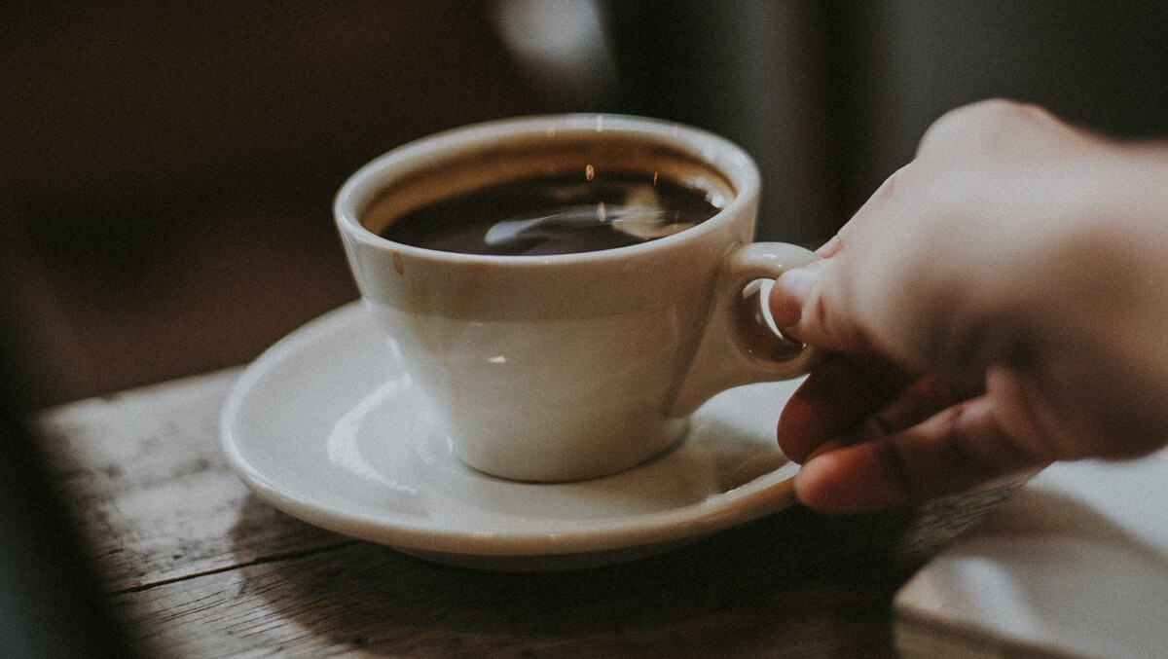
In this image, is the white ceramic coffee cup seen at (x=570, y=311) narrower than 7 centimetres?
no
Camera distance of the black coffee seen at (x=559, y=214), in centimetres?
Approximately 31 centimetres.
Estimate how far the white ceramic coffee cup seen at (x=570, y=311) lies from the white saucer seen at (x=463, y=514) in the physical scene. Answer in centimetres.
It comes to 5 centimetres.
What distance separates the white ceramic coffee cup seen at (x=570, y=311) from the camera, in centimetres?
It's roughly 25 centimetres from the lens.
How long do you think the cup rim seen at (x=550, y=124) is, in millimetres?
It measures roughly 101 millimetres.
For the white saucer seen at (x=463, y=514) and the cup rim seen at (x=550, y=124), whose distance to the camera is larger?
I think the cup rim.
